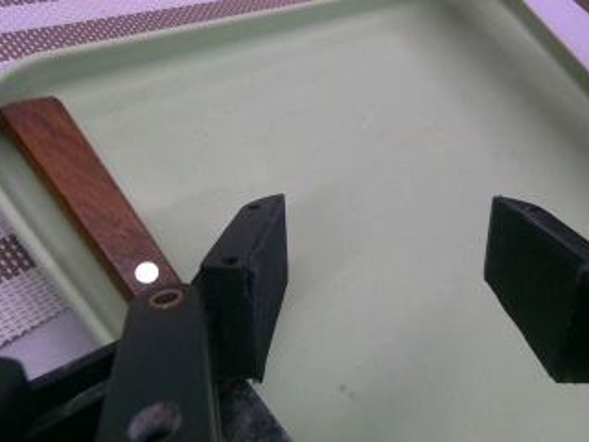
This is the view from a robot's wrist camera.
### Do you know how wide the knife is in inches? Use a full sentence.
Measured across, the knife comes to 0.6 inches.

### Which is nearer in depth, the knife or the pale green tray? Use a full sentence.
Between the knife and the pale green tray, the one more in the foreground is the knife.

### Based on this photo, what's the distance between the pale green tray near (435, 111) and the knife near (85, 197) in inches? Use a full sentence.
As the crow flies, the pale green tray to the knife is 6.9 inches.

